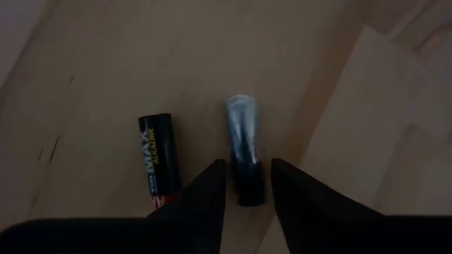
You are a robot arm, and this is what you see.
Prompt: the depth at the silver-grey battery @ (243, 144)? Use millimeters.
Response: 103 millimeters

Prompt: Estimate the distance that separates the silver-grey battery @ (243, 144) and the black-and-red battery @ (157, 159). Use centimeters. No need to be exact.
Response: 4 centimeters

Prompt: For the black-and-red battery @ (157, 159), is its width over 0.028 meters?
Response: Nope

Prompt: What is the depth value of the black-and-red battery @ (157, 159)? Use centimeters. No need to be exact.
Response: 10 centimeters

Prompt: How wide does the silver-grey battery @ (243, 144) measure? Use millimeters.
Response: 12 millimeters

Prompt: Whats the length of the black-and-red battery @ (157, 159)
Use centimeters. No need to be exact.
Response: 3 centimeters

